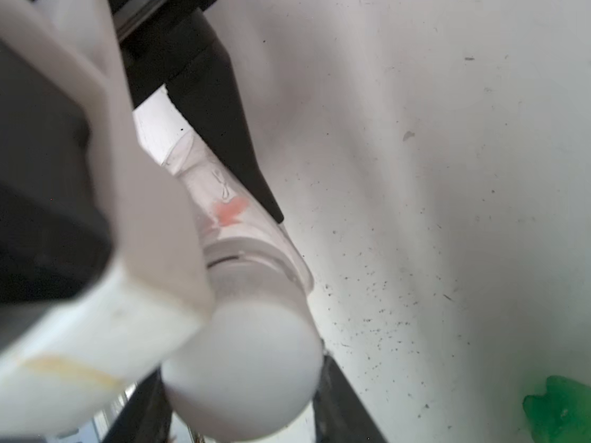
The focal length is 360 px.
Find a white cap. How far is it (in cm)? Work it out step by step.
Position in the image: (240, 378)
Edges: (210, 436), (288, 277)
Size in the image = sqrt((288 - 210)^2 + (436 - 277)^2) = 177 px
Physical size: about 4.0 cm
Depth = focal length * physical size / size in the image = 360 * 4.0 / 177 = 8.1 cm
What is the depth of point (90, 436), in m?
0.29
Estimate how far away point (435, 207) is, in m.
0.30
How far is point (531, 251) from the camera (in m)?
0.30
